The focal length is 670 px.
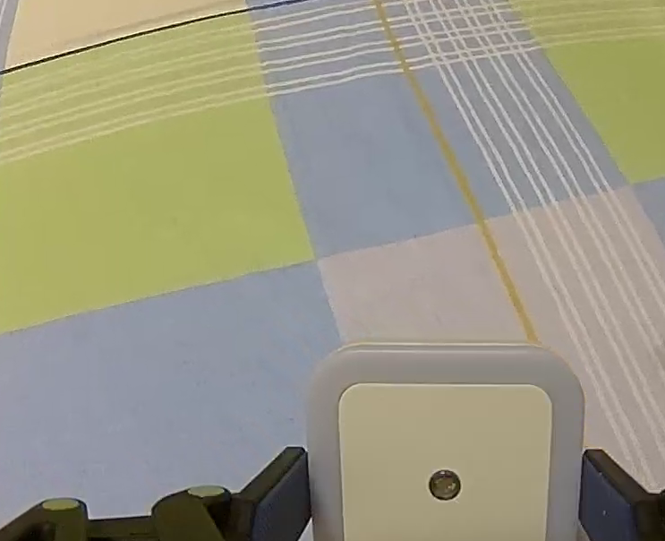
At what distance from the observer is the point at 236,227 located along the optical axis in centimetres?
27.8

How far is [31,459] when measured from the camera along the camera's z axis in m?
0.229

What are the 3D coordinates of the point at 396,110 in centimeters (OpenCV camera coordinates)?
(2.9, -7.6, 31.0)

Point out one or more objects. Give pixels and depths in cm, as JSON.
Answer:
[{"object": "white square night light", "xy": [447, 470], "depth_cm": 14.2}]

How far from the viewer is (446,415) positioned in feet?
0.466

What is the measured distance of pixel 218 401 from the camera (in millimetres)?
239

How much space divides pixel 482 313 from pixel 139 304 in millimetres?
136

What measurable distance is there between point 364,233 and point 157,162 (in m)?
0.104

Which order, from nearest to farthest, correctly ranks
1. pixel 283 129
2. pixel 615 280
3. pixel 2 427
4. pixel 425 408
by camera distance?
pixel 425 408 < pixel 2 427 < pixel 615 280 < pixel 283 129

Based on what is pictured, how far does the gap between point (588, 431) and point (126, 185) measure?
0.725 ft

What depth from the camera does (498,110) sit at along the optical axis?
309mm

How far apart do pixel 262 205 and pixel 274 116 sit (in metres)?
0.053

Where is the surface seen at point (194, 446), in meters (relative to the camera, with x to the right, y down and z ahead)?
(-0.051, 0.062, 0.230)

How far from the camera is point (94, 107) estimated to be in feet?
1.052

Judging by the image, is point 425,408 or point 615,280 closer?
point 425,408

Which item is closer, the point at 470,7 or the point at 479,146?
the point at 479,146

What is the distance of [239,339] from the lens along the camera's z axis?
0.252 meters

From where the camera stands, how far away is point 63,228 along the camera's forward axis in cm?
28.2
